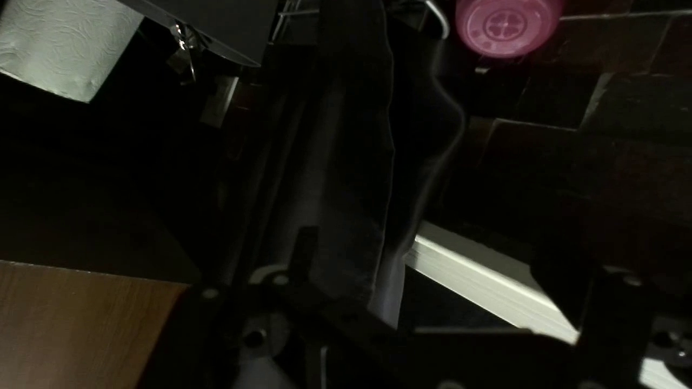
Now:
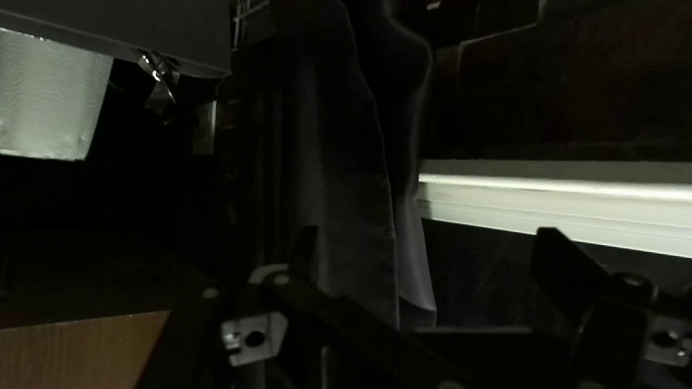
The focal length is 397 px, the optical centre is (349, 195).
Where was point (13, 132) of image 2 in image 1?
[23, 58]
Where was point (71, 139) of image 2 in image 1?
[81, 80]
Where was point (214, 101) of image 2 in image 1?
[236, 77]
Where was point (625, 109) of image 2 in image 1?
[640, 252]
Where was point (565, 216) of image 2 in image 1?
[549, 320]
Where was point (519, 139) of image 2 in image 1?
[525, 238]
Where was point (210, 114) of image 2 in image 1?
[229, 89]
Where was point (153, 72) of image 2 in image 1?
[181, 42]
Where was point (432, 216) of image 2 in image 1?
[416, 268]
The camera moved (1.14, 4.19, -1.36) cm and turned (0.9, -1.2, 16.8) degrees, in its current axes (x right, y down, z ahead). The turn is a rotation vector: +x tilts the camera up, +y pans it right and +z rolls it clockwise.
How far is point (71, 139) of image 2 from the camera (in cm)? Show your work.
Same point in image 1: (81, 80)
Lens distortion: small
Without the rotation = (81, 80) rotated by (-0.9, 1.2, -16.8) degrees = (73, 168)
Parallax in y = 168 - 139 = 29 px
Pixels from centre = 168 - 195 = -27 px
Depth = (focal length * move down - pixels from centre * move ahead) / parallax = (397 * 4.19 - (-27) * (-1.36)) / 29 = (1663.43 - 36.72) / 29 = 1626.71 / 29 = 56.1 cm
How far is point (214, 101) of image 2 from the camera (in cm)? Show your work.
Same point in image 1: (236, 77)
Lens distortion: small
Without the rotation = (236, 77) rotated by (-0.9, 1.2, -16.8) degrees = (217, 120)
Parallax in y = 120 - 101 = 19 px
Pixels from centre = 120 - 195 = -75 px
Depth = (focal length * move down - pixels from centre * move ahead) / parallax = (397 * 4.19 - (-75) * (-1.36)) / 19 = (1663.43 - 102) / 19 = 1561.43 / 19 = 82.2 cm
